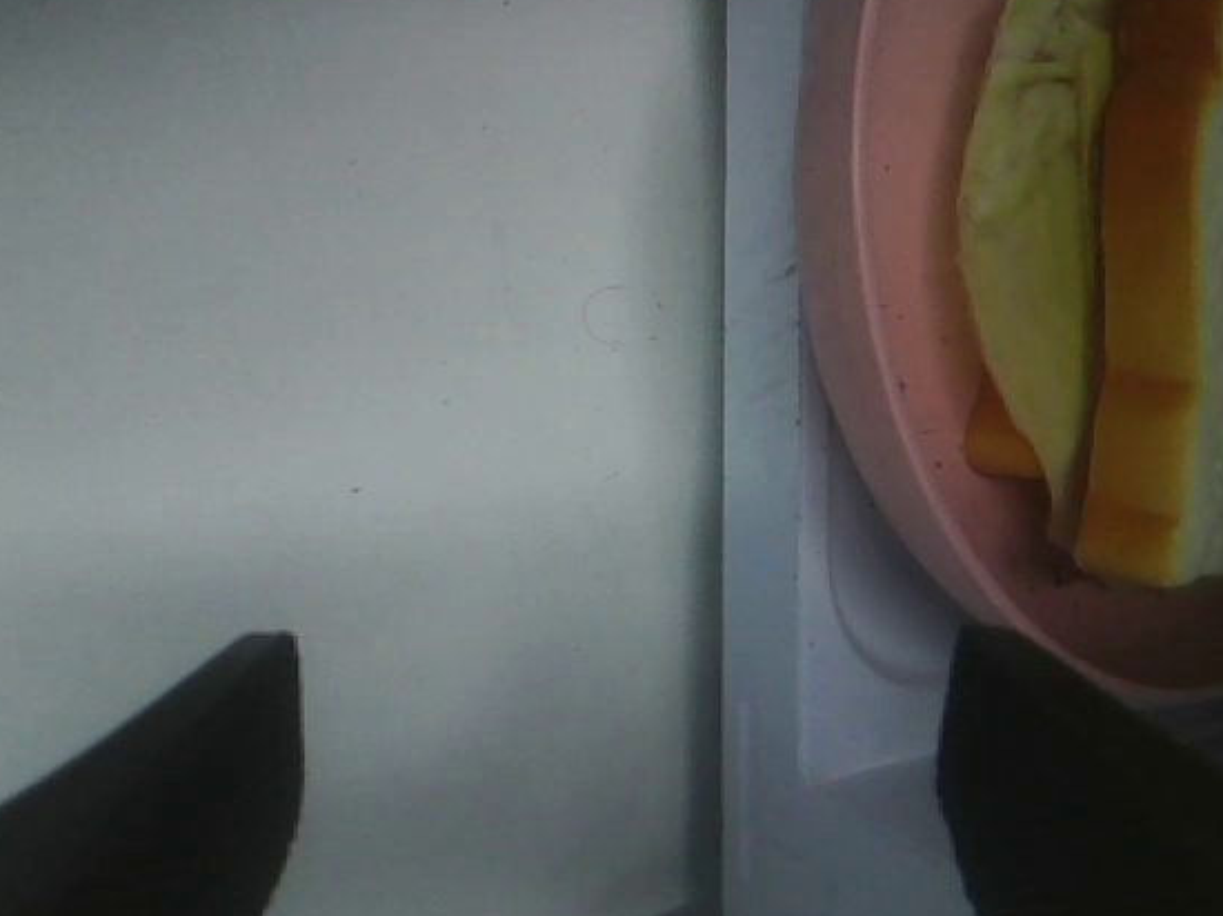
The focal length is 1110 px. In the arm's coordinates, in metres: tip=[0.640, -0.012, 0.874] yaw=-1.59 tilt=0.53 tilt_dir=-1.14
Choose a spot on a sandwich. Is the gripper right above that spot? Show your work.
Sandwich: at (1192, 265)
Spot straight below the gripper: (318, 490)
Gap right in the image ≈ 0.146 m
Gap up in the image ≈ 0.049 m
Image right, in the arm's axes = (cos(yaw), sin(yaw)) = (cos(-1.59), sin(-1.59)) = (-0.019, -1.000)
Image up, in the arm's axes = (-sin(yaw), cos(yaw)) = (1.000, -0.019)
Move = gap right · image right + gap up · image up = 0.146 · (-0.019, -1.000) + 0.049 · (1.000, -0.019) = (0.046, -0.147) m
Goal = tip + move = (0.640, -0.012) + (0.046, -0.147) = (0.686, -0.159) m
Length of the move = √(0.046² + (-0.147)²) = 0.154 m
Lined up (within 0.02 m)? 0.154 ≥ 0.02, so no
